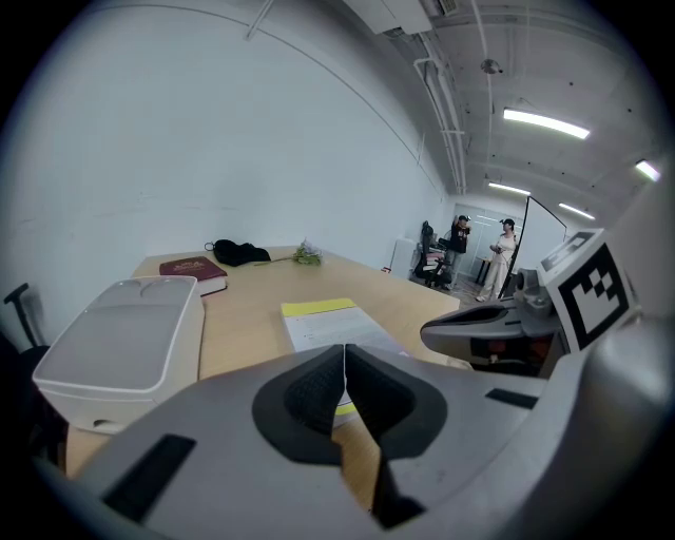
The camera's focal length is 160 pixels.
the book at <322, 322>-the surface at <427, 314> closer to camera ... the book at <322, 322>
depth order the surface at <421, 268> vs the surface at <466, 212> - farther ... the surface at <466, 212>
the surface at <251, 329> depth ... 27.3 cm
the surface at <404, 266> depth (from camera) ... 243.8 cm
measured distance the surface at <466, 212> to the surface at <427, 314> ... 563.2 cm
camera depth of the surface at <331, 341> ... 26.5 cm
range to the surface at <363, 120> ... 116.4 cm
